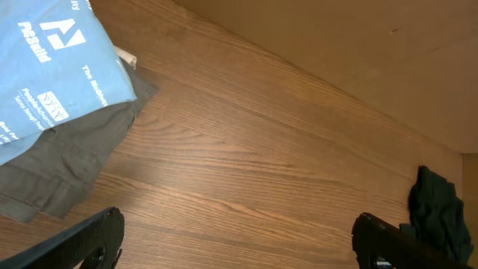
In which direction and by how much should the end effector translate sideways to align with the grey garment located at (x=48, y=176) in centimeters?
Approximately 26.3cm left.

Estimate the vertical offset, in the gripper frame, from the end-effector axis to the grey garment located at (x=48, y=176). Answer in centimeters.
Move the gripper 12.5cm down.

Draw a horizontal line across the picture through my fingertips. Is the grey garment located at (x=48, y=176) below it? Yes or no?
No.

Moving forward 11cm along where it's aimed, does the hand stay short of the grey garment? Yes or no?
yes

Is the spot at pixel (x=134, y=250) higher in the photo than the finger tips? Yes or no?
No.

